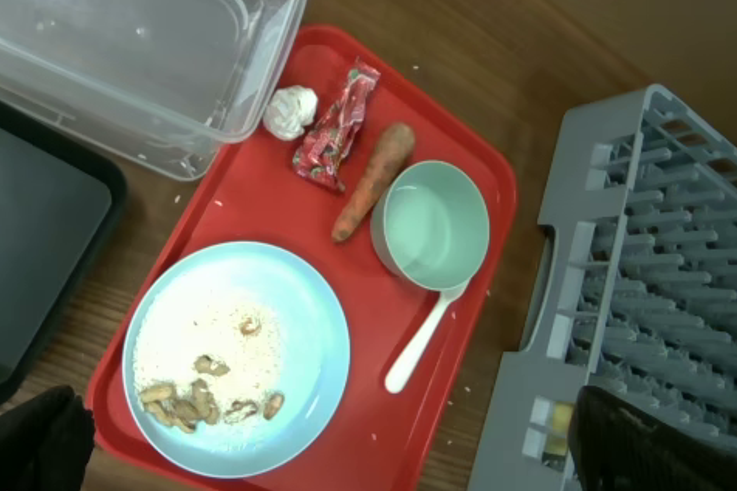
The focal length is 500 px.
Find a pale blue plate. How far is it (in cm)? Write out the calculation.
Position in the image: (245, 265)
Edges: (182, 467), (289, 252)
Size in pixels = sqrt((289 - 182)**2 + (467 - 252)**2) = 240 px
True size ~ 18.4 cm
Distance from the camera = focal length * true size / size in pixels = 500 * 18.4 / 240 = 38.3 cm
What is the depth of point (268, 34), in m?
0.391
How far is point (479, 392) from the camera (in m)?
0.518
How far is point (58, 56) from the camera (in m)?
0.383
